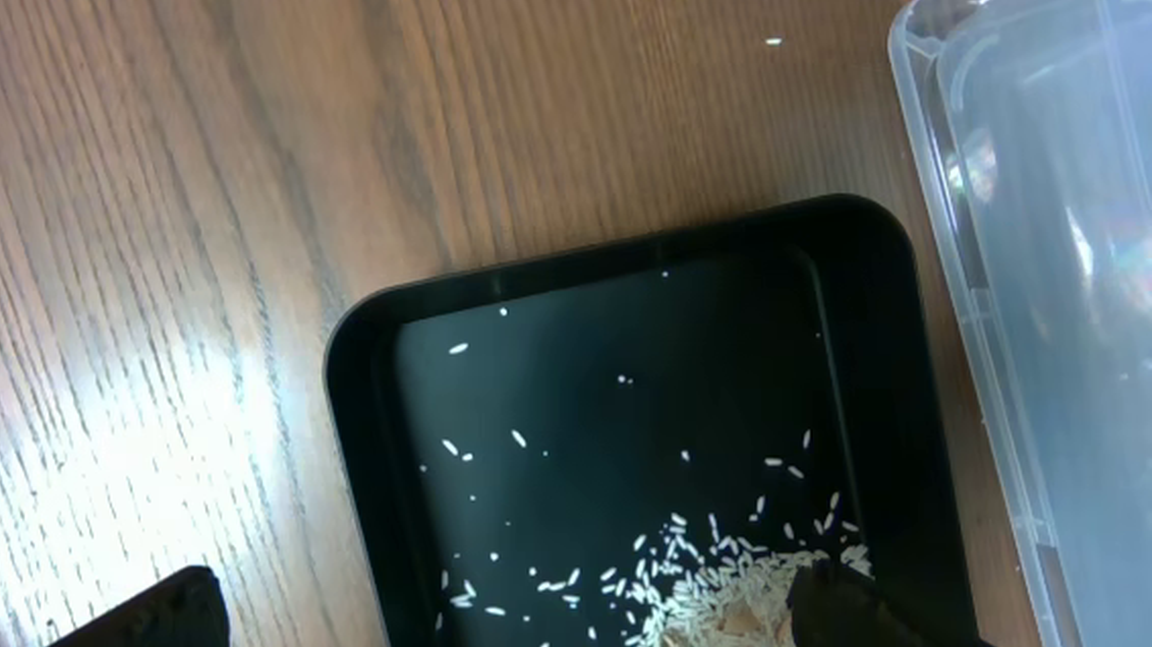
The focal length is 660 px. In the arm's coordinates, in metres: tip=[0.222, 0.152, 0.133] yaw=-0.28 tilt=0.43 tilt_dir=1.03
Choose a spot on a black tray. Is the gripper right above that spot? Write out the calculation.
Black tray: at (752, 314)
Spot straight below the gripper: (456, 442)
Gap right in the image ≈ 0.108 m
Gap up in the image ≈ 0.047 m
Image right, in the arm's axes = (cos(yaw), sin(yaw)) = (cos(-0.28), sin(-0.28)) = (0.961, -0.276)
Image up, in the arm's axes = (-sin(yaw), cos(yaw)) = (0.276, 0.961)
Move = gap right * image right + gap up * image up = 0.108 * (0.961, -0.276) + 0.047 * (0.276, 0.961) = (0.117, 0.015) m
New position = tip + move = (0.222, 0.152) + (0.117, 0.015) = (0.339, 0.167) m
Distance to move = sqrt(0.117^2 + 0.015^2) = 0.118 m
Lined up (within 0.02 m)? 0.118 >= 0.02, so no
